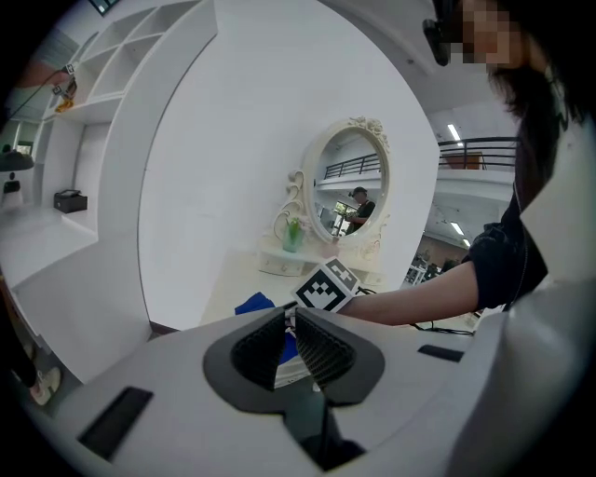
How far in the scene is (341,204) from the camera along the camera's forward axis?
0.687m

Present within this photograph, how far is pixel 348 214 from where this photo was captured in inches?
28.18

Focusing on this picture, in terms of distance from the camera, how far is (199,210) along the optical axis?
54.1 centimetres

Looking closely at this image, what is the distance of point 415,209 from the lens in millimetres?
861

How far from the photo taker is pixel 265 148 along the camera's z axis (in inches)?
21.05

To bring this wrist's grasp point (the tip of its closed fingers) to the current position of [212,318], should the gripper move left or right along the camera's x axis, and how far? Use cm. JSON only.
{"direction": "left", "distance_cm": 18.6}

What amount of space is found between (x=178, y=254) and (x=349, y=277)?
738mm

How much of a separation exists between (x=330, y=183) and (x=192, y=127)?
0.677 metres

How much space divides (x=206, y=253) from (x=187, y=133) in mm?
551

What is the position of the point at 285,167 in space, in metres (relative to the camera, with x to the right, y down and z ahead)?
(-0.046, -0.309, 0.581)

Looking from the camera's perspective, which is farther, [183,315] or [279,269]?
[183,315]

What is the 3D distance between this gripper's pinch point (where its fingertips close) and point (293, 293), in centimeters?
8.9

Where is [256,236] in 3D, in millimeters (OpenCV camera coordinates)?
(-182, -5, 637)

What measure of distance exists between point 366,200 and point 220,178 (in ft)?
2.441

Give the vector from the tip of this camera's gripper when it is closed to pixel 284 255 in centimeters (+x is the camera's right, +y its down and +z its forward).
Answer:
(-5.0, 1.5, 39.9)

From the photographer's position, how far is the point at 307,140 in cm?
55.8

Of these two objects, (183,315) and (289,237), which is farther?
(183,315)

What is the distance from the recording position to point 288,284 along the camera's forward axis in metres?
0.489

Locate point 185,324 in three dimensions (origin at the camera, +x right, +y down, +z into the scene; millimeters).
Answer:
(-679, 541, 650)

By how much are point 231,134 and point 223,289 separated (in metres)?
0.595

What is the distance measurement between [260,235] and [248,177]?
0.263 m

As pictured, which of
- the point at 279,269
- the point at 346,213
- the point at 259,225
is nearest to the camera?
the point at 279,269

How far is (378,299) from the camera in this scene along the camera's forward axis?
19.0 cm

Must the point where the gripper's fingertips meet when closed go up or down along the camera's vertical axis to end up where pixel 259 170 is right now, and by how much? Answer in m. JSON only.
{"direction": "up", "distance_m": 0.341}

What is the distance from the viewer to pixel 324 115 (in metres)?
0.530

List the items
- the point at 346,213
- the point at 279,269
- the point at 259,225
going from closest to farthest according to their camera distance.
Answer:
the point at 279,269 < the point at 259,225 < the point at 346,213

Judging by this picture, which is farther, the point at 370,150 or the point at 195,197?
the point at 370,150
